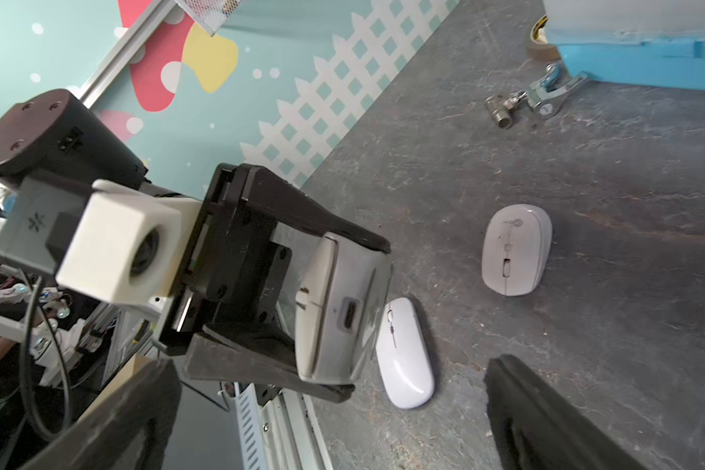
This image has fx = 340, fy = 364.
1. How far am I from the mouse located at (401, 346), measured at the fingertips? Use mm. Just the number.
306
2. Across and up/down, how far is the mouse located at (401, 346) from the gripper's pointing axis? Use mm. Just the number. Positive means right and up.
[74, -219]
